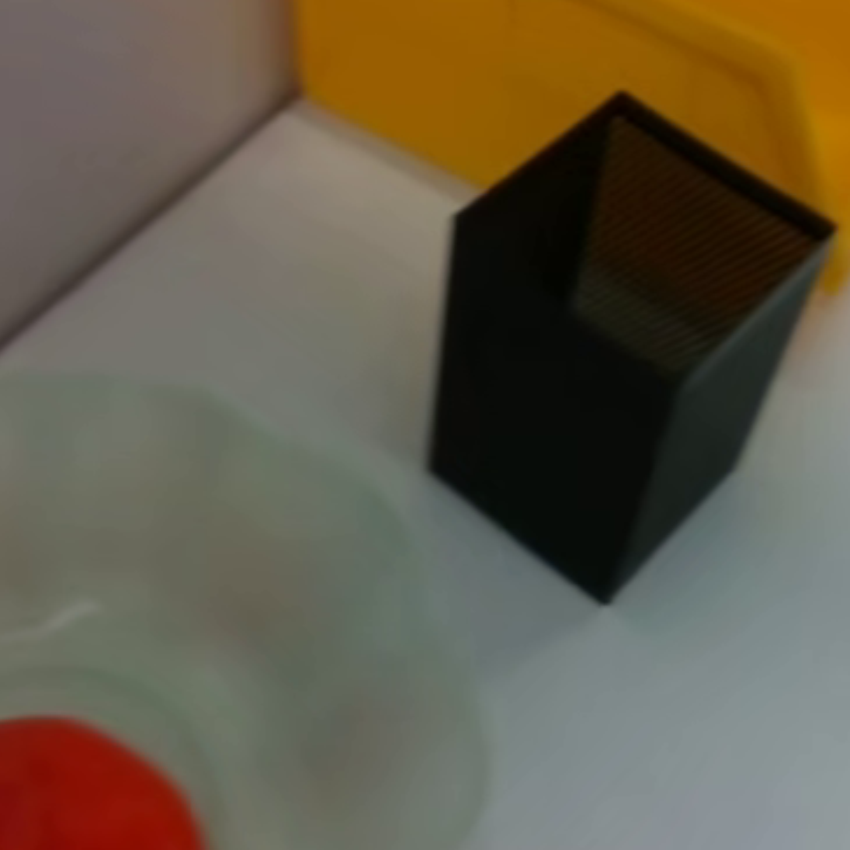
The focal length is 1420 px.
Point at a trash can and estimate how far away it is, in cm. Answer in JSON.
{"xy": [632, 280], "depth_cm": 42.3}
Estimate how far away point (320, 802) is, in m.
0.369
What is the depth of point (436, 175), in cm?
51.2
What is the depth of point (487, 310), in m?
0.358
